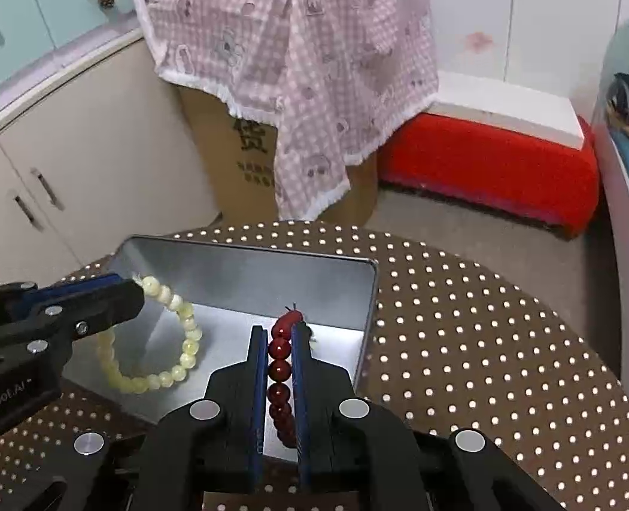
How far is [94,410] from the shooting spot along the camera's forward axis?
191 mm

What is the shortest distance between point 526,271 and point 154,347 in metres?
1.15

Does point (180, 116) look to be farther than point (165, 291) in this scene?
Yes

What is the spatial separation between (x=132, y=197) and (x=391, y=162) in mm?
836

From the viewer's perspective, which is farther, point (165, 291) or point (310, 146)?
point (310, 146)

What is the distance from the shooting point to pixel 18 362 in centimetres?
7.4

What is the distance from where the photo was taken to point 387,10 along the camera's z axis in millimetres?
818

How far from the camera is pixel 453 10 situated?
1024 mm

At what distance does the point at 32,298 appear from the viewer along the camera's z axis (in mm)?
120

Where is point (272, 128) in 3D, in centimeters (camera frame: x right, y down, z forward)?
(-9.9, -30.9, 86.1)

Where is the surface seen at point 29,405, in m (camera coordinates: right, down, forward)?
(-0.078, 0.043, 0.074)

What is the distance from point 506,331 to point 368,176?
1024mm

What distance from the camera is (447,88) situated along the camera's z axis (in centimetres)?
109.3

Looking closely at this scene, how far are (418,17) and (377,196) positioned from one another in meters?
0.65

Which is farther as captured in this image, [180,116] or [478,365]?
[180,116]

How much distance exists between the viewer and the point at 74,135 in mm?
677

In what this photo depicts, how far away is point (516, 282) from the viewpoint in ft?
3.39
